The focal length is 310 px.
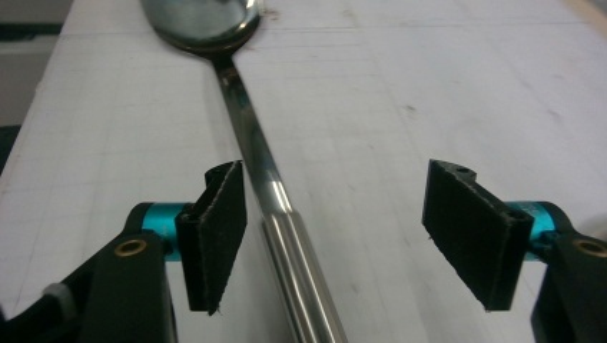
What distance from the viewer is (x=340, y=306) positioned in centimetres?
15.0

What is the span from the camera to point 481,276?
0.251ft

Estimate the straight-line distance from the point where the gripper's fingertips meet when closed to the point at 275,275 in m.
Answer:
0.066

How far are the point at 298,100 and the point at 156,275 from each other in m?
0.184

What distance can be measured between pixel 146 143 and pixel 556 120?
0.297 meters

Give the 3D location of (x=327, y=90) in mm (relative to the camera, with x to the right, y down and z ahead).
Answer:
(18, -60, 234)

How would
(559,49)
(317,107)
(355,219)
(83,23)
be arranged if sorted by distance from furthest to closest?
(559,49) > (83,23) > (317,107) > (355,219)

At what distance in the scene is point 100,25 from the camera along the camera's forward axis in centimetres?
25.5

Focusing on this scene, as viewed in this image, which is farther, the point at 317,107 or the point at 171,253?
the point at 317,107

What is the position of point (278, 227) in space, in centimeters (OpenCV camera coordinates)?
(-1.3, 3.1, 16.7)

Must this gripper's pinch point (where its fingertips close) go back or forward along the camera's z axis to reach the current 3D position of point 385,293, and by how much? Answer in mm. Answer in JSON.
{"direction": "forward", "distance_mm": 42}

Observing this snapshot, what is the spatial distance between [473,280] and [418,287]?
0.281ft

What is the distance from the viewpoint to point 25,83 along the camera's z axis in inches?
8.42

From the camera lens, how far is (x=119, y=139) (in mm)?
193

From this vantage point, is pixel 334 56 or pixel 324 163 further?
pixel 334 56

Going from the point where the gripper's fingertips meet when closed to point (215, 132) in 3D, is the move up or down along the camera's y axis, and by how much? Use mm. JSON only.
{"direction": "up", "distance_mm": 32}

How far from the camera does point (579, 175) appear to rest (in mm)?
210

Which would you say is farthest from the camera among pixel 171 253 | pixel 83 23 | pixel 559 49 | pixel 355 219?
pixel 559 49

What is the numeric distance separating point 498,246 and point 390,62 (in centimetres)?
22.1

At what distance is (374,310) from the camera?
150 millimetres

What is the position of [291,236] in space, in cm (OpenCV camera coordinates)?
(-0.6, 3.5, 16.5)

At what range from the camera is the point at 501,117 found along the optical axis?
235 mm

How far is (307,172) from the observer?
0.192 metres

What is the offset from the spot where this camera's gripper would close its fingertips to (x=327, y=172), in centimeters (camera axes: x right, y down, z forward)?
(0.6, -0.6, 8.1)

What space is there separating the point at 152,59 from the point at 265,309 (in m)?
0.202

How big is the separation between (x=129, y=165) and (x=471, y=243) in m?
0.181

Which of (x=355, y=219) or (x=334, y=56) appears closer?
(x=355, y=219)
